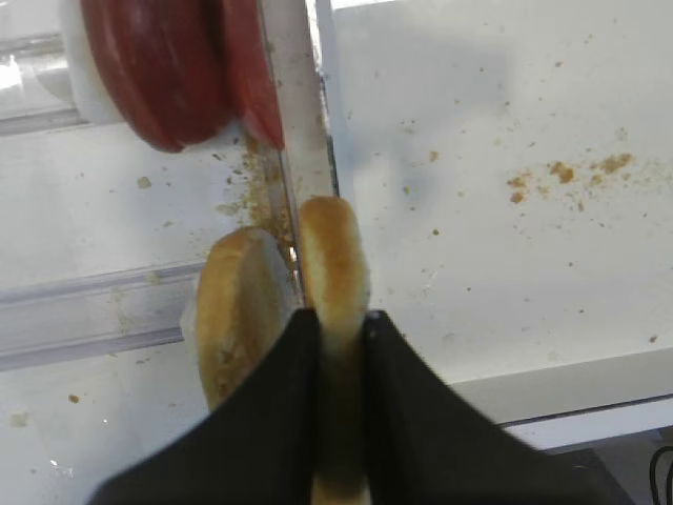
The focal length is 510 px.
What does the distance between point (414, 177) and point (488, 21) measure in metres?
0.07

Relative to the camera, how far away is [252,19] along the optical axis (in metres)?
0.15

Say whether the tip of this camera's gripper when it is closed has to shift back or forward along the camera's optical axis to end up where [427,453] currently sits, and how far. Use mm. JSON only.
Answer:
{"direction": "back", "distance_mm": 58}

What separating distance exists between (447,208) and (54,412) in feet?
0.68

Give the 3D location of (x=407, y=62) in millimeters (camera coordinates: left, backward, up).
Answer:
(-29, -215, 69)

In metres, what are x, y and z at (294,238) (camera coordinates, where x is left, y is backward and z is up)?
(0.019, -0.230, -0.004)

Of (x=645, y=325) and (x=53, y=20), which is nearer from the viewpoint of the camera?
(x=53, y=20)

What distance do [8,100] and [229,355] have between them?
14.7 cm

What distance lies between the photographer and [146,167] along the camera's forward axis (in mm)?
221

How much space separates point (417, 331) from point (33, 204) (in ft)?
0.59

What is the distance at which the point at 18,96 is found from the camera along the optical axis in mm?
210

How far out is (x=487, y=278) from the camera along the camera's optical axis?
243 millimetres

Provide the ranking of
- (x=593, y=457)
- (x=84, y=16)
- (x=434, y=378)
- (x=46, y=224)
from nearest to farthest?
(x=434, y=378), (x=84, y=16), (x=46, y=224), (x=593, y=457)

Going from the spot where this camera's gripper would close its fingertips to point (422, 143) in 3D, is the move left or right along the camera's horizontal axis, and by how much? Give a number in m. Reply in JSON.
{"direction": "right", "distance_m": 0.036}

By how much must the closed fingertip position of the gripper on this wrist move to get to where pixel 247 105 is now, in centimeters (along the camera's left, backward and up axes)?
(2.9, -4.2, 6.7)

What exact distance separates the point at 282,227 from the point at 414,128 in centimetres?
7.3

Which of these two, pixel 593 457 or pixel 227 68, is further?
pixel 593 457

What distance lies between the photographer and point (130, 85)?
0.511 feet

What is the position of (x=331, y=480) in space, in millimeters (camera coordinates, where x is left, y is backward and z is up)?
(1, -108, -52)

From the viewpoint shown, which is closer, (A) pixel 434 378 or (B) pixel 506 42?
(A) pixel 434 378

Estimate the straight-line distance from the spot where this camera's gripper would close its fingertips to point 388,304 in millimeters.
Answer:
124

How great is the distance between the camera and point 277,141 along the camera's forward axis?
0.18 metres

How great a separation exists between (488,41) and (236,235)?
13.2 cm

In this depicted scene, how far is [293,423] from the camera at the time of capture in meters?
0.07

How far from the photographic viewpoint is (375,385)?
9.0 cm

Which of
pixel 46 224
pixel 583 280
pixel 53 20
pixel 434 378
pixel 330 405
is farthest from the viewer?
pixel 583 280

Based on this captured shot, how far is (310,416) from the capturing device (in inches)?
3.67
